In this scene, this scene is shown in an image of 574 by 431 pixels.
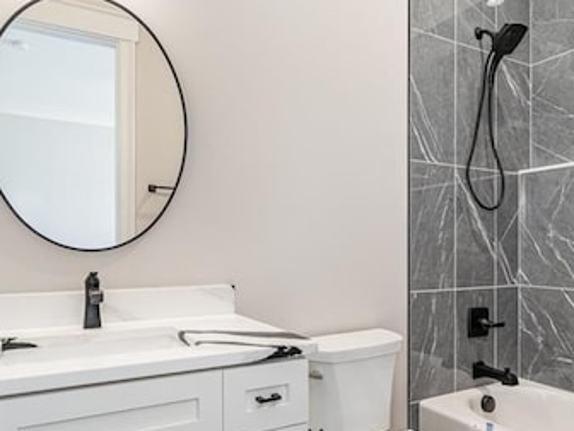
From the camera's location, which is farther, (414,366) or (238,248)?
(414,366)

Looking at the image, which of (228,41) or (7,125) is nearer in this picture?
(7,125)

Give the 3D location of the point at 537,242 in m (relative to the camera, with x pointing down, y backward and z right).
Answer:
(0.14, -2.41, 1.22)

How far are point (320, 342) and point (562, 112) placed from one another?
1657 millimetres

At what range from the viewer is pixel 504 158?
245cm

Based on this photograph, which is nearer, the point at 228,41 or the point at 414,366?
the point at 228,41

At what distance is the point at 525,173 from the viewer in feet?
8.17

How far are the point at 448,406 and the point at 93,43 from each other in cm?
194

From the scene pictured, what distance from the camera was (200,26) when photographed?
1.68 meters

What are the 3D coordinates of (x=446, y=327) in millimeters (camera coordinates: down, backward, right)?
(516, -2196, 727)

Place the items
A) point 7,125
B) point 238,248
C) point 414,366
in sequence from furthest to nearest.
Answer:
point 414,366 > point 238,248 > point 7,125

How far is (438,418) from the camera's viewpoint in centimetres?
200

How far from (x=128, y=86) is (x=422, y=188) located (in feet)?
4.24

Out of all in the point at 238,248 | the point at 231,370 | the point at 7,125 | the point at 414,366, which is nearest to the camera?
the point at 231,370

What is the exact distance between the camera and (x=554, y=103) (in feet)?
7.93

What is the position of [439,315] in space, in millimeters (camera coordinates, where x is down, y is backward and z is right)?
(457, -2178, 689)

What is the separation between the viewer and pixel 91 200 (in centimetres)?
146

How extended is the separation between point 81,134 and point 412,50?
4.72ft

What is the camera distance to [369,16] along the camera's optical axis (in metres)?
2.06

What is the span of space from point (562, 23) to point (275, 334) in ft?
6.98

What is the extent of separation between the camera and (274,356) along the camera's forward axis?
3.83 ft

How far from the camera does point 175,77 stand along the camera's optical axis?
1.61 m

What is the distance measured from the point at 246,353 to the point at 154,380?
8.9 inches
